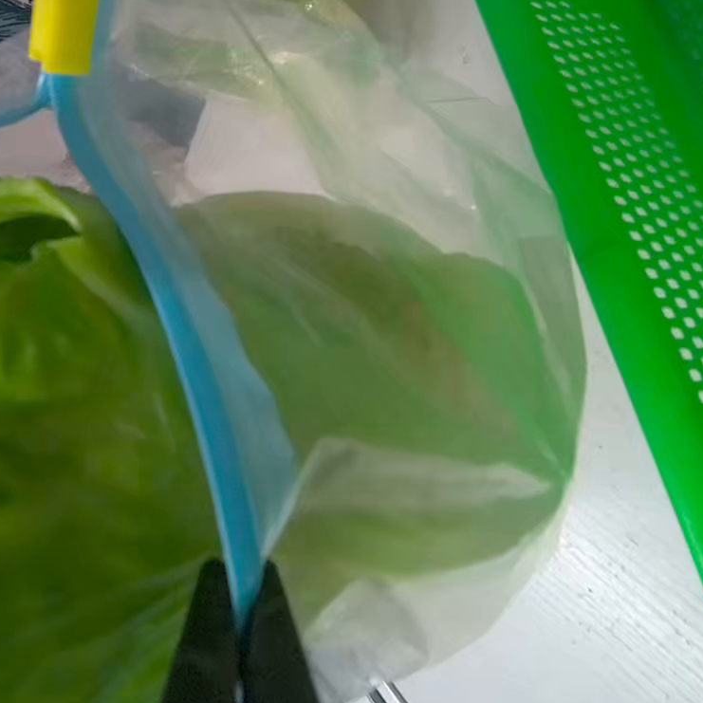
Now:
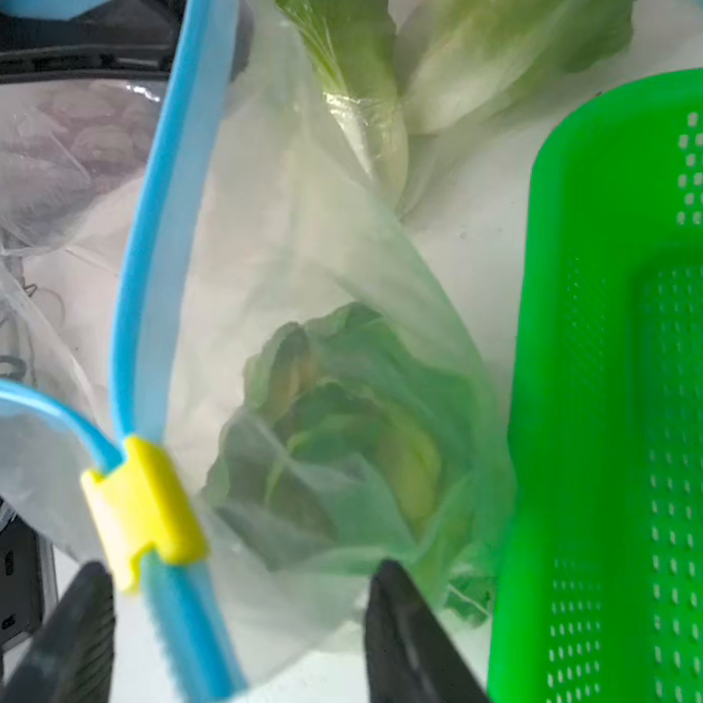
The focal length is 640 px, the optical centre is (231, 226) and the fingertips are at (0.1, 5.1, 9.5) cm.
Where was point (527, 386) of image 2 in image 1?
[568, 192]
